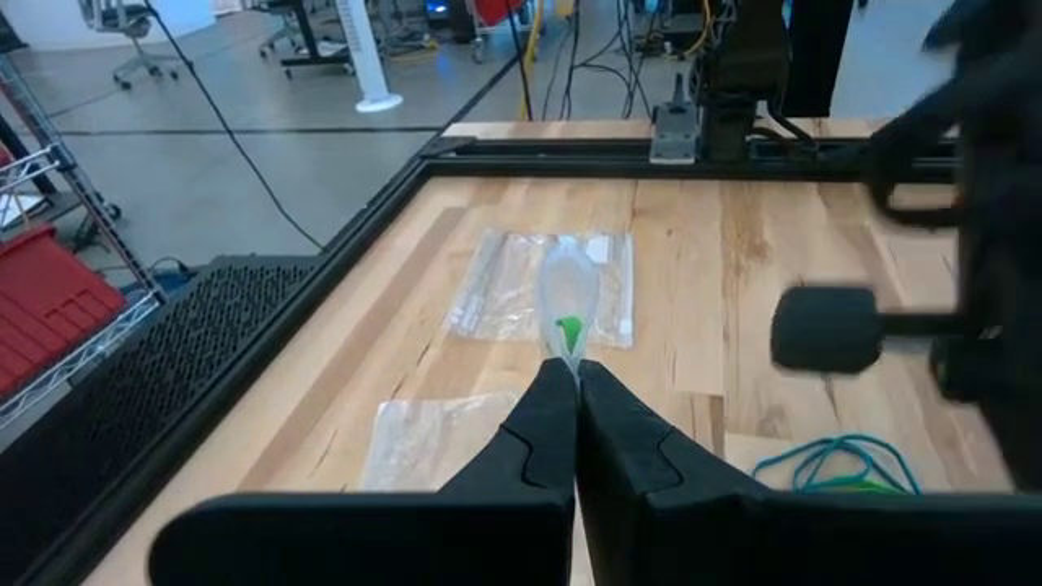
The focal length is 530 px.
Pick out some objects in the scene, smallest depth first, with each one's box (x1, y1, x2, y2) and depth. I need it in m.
- teal cord: [751, 433, 922, 495], 0.306 m
- clear ziplock bag: [360, 392, 519, 492], 0.360 m
- clear ziplock bag: [446, 231, 633, 348], 0.474 m
- red plastic bin: [0, 225, 124, 400], 1.031 m
- metal wire shelf: [0, 295, 160, 430], 1.095 m

